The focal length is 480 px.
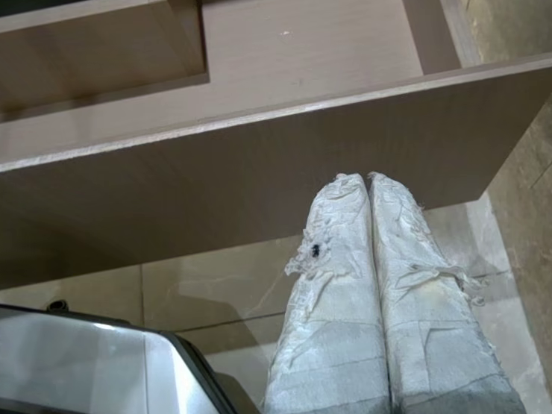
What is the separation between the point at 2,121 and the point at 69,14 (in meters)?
0.196

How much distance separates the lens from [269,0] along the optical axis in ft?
2.104

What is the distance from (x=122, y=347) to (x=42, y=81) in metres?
0.317

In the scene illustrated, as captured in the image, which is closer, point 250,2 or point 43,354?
point 43,354

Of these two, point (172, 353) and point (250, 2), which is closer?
point (172, 353)

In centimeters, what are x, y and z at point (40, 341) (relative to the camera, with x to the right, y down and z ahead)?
(-24.6, 14.2, 53.1)

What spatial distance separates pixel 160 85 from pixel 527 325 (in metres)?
0.598

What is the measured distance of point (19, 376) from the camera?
524 millimetres

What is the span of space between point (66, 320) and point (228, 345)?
27.3cm

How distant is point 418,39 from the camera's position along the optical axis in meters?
0.554

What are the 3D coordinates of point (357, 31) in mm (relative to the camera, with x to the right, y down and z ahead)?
(101, -217, 601)

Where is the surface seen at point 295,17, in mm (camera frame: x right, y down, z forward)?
(26, -241, 624)

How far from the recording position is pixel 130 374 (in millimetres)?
502

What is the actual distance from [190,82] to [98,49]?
0.354 feet

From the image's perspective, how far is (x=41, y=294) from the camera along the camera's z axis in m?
0.820

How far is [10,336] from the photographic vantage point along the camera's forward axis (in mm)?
540

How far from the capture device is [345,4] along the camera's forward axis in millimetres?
619

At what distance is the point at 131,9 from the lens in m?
0.501

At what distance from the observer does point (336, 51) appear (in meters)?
0.596

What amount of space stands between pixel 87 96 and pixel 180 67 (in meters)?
0.123
